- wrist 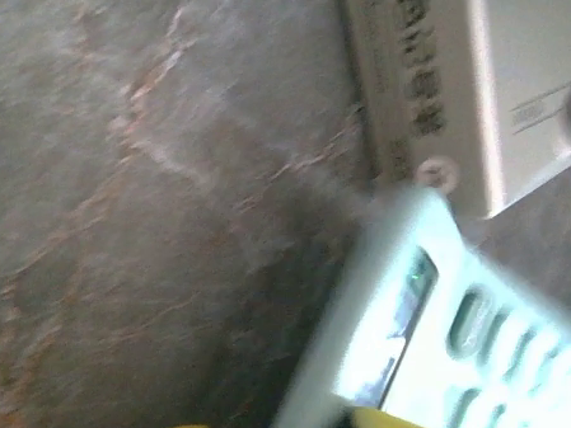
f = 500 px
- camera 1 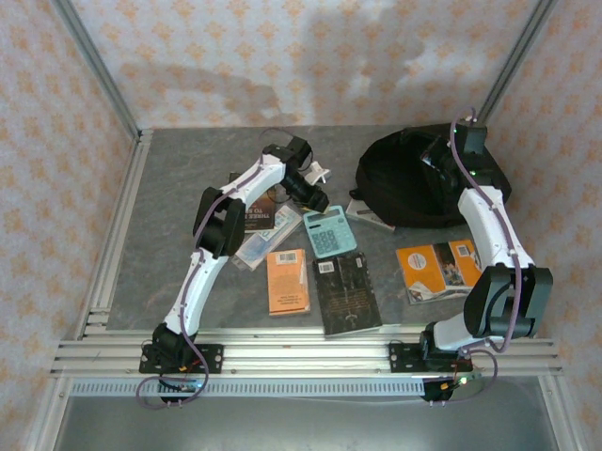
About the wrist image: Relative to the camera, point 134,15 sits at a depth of 9.3 cm.
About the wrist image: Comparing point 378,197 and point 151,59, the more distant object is point 378,197.
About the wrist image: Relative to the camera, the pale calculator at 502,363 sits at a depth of 12.4 cm.
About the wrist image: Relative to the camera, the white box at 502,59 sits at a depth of 10.5 cm.
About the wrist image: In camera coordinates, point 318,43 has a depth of 11.9 cm.
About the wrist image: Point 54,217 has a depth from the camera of 8.7 cm.
